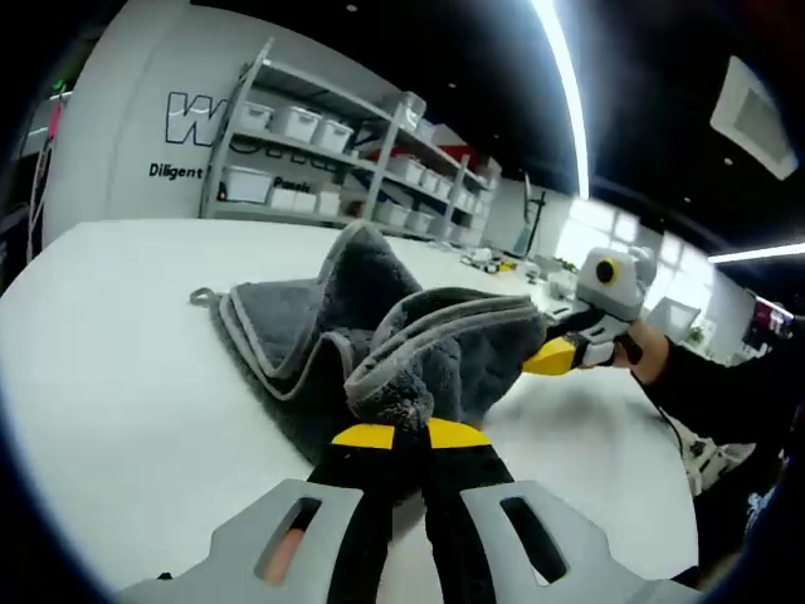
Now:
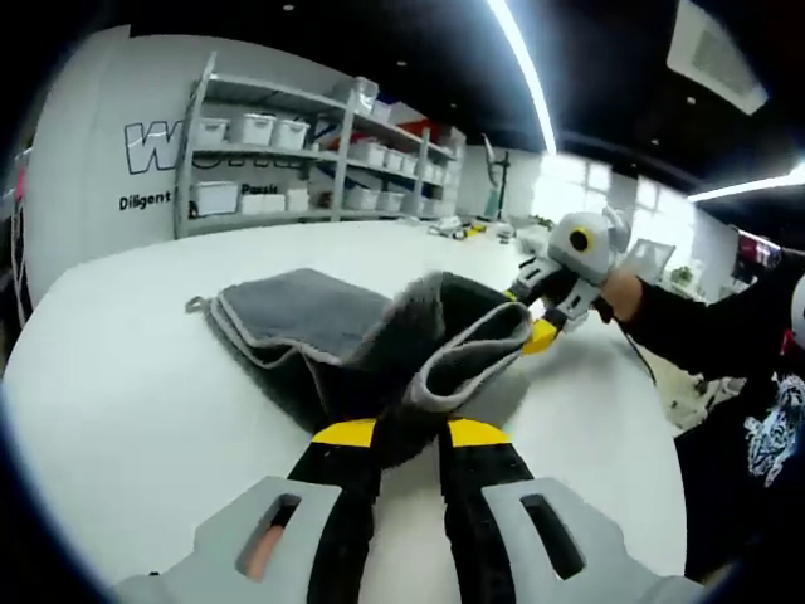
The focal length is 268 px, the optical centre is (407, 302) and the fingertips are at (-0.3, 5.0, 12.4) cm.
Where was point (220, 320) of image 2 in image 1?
[228, 321]
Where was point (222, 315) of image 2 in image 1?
[231, 316]
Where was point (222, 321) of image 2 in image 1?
[230, 322]
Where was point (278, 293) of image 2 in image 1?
[298, 301]
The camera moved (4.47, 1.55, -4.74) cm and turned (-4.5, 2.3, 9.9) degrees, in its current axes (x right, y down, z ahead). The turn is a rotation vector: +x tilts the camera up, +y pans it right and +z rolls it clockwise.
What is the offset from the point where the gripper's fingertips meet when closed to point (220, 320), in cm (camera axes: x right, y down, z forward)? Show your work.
Match in image 1: (228, 321)
Lens distortion: too large to triangulate
Depth by eye ≈ 22.7 cm
Right of the camera ≈ -19.3 cm
Down from the camera ≈ 1.9 cm
From the fingertips = (right, down, depth) − fingertips = (-19.3, 1.9, 22.7) − (-0.3, 5.0, 12.4) = (-19.0, -3.1, 10.3) cm
Between the fingers? no
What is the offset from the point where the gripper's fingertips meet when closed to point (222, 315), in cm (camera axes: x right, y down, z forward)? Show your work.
Match in image 1: (231, 316)
Lens distortion: too large to triangulate
Depth by eye ≈ 23.7 cm
Right of the camera ≈ -19.9 cm
Down from the camera ≈ 1.4 cm
From the fingertips = (right, down, depth) − fingertips = (-19.9, 1.4, 23.7) − (-0.3, 5.0, 12.4) = (-19.6, -3.6, 11.3) cm
Between the fingers? no
